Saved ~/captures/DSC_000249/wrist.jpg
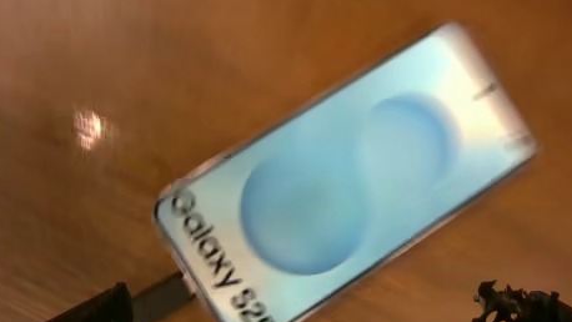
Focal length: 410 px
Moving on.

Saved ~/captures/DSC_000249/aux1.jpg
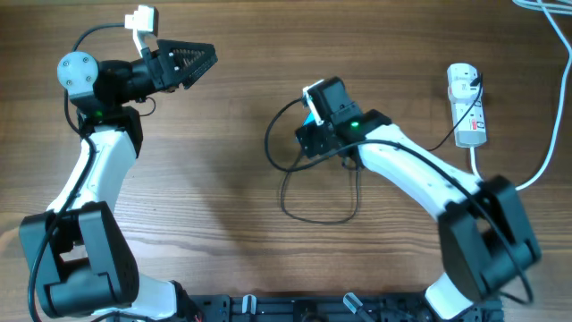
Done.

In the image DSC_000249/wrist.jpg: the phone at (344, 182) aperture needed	0.070 m.
